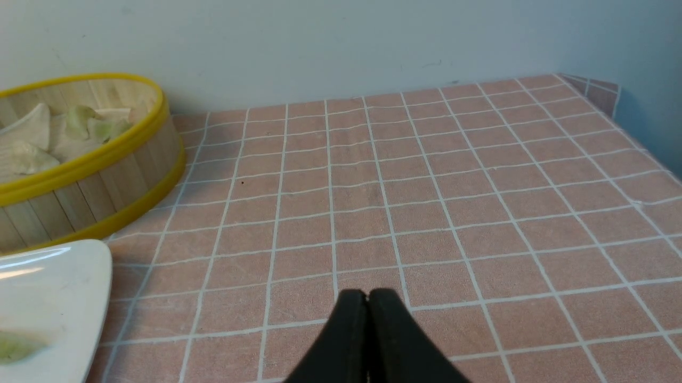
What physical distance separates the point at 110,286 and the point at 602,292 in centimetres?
32.2

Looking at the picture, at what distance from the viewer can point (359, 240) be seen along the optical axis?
0.376 m

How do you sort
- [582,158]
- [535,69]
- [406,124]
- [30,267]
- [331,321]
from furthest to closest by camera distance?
[535,69]
[406,124]
[582,158]
[30,267]
[331,321]

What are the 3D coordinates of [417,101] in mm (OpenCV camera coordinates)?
(79, -119, 581)

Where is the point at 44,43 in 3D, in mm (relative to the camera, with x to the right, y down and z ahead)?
(-349, -179, 551)

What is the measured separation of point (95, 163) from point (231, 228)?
0.119m

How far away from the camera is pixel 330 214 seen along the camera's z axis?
0.409m

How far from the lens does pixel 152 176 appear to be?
1.452ft

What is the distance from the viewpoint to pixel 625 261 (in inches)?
12.90

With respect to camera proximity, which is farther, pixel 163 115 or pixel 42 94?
pixel 42 94

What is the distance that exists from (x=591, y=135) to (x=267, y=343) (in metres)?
0.366

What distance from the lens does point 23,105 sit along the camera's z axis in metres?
0.549

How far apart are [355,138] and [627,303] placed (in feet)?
1.004

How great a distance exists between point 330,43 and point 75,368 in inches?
16.79

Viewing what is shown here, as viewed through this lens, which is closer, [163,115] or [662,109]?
[163,115]

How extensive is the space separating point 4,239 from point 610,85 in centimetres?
66.7

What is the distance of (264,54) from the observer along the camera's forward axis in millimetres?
574

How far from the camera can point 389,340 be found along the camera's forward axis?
0.089 m

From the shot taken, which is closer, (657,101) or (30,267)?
(30,267)

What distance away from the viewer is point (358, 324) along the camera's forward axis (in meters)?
0.095

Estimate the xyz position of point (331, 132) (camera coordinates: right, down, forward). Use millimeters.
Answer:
(-22, -76, 538)

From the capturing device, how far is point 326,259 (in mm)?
361

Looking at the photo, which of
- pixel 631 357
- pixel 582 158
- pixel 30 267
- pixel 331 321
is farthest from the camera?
pixel 582 158
